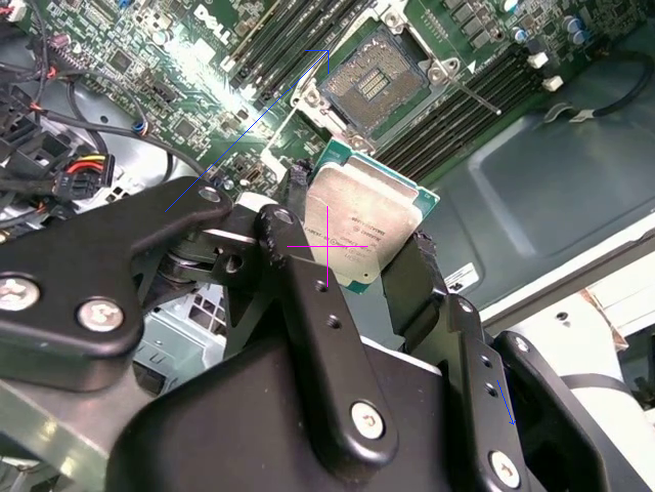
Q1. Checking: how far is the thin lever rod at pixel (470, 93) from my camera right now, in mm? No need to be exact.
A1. 276 millimetres

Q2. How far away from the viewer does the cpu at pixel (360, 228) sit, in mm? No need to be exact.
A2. 147 millimetres

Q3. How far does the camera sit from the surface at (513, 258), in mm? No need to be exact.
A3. 219 millimetres

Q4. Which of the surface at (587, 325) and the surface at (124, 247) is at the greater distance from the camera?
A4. the surface at (587, 325)

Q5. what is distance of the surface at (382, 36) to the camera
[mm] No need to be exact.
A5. 259 millimetres

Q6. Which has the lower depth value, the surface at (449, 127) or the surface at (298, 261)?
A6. the surface at (298, 261)

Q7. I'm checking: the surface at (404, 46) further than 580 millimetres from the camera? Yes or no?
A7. no

